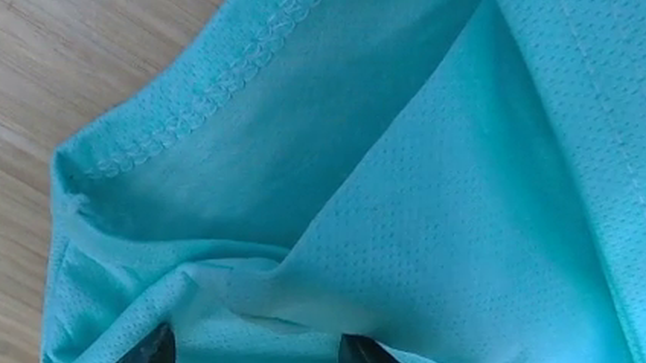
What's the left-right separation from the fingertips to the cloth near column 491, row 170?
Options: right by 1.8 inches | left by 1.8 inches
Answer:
right by 1.8 inches
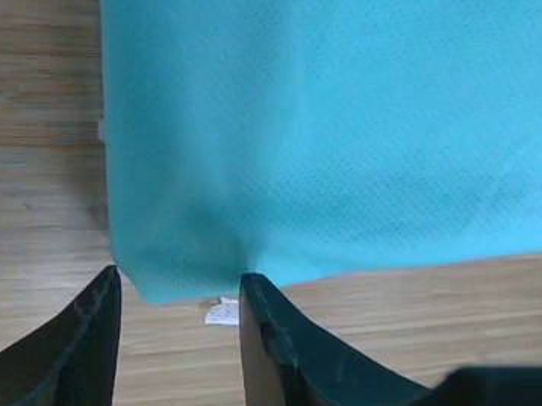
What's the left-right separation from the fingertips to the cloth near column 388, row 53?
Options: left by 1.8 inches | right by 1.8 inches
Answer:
right by 1.8 inches
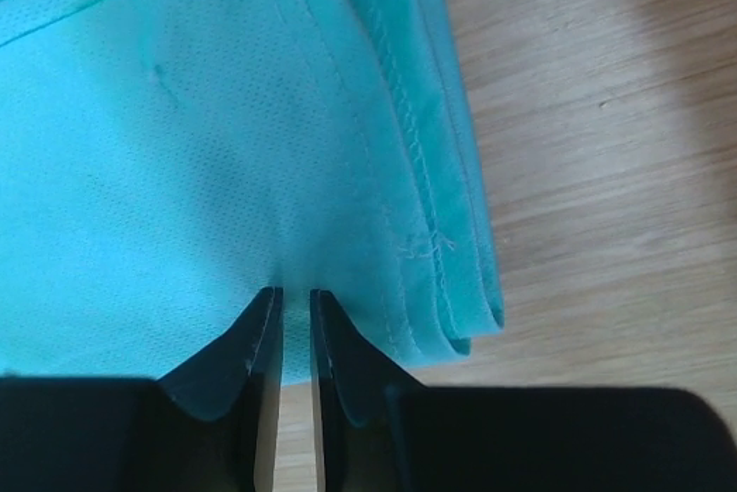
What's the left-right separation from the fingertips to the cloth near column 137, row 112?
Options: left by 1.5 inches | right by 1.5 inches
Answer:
left by 1.5 inches
